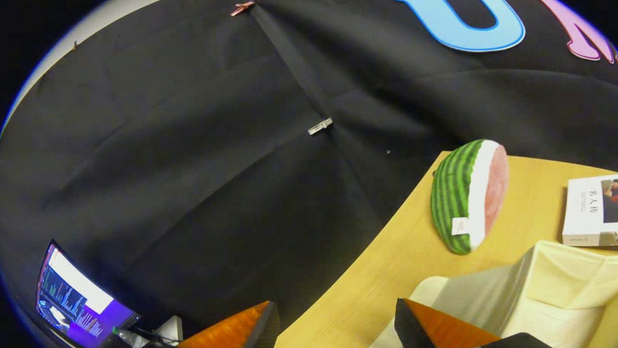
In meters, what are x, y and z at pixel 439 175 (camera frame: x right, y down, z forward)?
(0.294, -0.005, 0.482)

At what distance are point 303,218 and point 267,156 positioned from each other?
0.32 metres

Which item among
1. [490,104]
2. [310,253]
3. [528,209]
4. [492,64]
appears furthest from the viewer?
[310,253]

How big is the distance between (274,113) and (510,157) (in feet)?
2.70

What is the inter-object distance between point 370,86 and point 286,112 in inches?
13.38

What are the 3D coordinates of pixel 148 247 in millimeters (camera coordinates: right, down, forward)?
(-563, 254, 639)

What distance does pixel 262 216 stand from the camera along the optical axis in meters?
0.85

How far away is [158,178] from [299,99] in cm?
63.5

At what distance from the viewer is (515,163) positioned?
0.46 meters

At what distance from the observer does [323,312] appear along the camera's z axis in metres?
0.43

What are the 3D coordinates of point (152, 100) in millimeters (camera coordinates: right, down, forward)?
(-561, -325, 668)

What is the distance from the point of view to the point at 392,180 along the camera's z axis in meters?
1.01

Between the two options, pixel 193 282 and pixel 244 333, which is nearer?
pixel 244 333

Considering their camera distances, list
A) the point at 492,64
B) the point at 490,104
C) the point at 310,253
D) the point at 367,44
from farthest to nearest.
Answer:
1. the point at 310,253
2. the point at 367,44
3. the point at 490,104
4. the point at 492,64

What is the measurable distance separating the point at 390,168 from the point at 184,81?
0.93m

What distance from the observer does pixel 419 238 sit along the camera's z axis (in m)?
0.48

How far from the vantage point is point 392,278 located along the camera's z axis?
420 millimetres

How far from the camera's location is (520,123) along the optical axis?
18.11 inches

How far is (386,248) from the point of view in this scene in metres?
0.51

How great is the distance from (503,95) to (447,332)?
2.300 feet

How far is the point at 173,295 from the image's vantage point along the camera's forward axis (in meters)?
0.66

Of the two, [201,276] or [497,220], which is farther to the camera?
[201,276]
